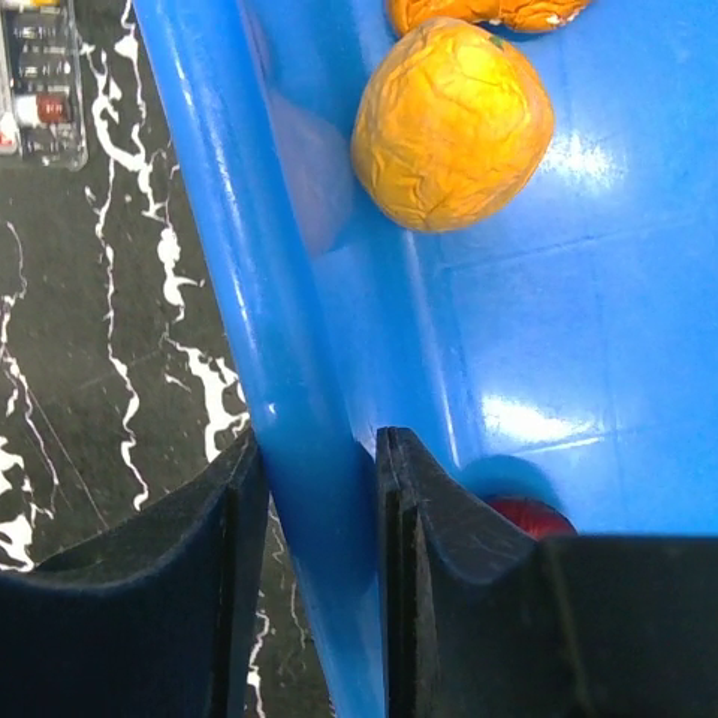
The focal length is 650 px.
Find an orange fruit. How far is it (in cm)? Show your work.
Location: (453, 126)
Endpoints: (376, 199), (522, 53)
Apparent span = sqrt((522 - 376)^2 + (199 - 53)^2) = 206 px
Actual span: about 5.5 cm
Depth = focal length * actual span / apparent span = 650 * 5.5 / 206 = 17.4 cm
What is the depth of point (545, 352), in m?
0.240
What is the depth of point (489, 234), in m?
0.230
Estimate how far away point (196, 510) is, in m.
0.092
